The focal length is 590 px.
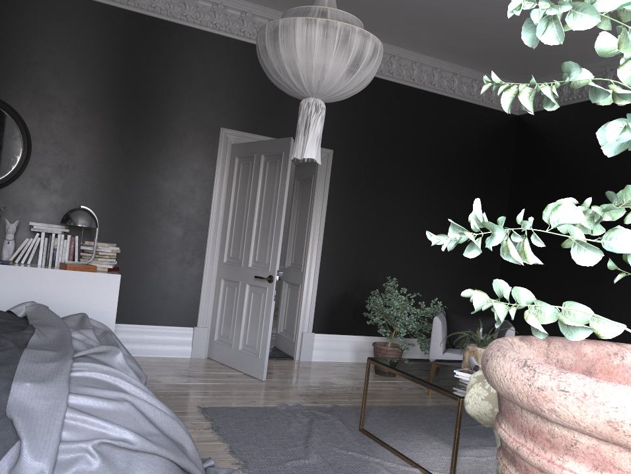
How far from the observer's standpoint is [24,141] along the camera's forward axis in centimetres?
559

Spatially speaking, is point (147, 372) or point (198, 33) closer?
point (147, 372)

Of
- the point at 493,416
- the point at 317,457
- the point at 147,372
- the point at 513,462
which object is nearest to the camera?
the point at 513,462

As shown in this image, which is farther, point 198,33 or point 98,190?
point 198,33

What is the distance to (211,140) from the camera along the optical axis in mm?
6416

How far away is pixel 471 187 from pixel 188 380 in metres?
4.64

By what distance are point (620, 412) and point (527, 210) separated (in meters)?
7.98

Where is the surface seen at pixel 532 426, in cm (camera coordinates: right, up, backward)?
(17, -14, -44)

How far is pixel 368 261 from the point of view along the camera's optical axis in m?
7.30

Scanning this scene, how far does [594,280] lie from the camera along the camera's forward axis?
22.3ft

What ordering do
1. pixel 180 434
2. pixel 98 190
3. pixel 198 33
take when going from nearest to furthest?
pixel 180 434 → pixel 98 190 → pixel 198 33

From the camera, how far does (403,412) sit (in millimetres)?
5068

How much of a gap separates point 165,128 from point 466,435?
4.19 m

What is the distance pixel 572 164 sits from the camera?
23.9 ft

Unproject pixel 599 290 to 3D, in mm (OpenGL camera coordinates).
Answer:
(3261, -619, -6725)

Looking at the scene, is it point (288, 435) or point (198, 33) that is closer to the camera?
point (288, 435)

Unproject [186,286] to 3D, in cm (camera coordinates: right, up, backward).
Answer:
(-139, -53, -634)

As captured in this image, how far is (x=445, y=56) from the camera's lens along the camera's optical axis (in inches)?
290

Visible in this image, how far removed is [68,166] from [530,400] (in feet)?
19.8

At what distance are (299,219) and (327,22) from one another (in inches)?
167

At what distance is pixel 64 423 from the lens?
222 cm

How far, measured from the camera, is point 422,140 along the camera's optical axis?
759cm

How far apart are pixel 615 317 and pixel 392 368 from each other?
3.69 metres
